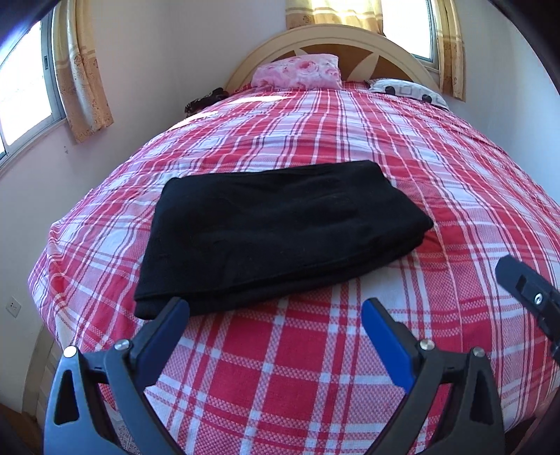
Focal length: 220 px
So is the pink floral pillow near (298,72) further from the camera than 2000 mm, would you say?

No.

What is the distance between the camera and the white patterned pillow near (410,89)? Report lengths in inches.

The white patterned pillow near (410,89) sits about 36.4 in away.

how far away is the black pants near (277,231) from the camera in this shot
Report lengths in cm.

Depth: 18.4 cm.

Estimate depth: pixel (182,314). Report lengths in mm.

101 mm or so.

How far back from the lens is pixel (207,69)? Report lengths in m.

1.366 m.

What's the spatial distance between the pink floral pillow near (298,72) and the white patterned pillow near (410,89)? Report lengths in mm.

It's about 746 mm.

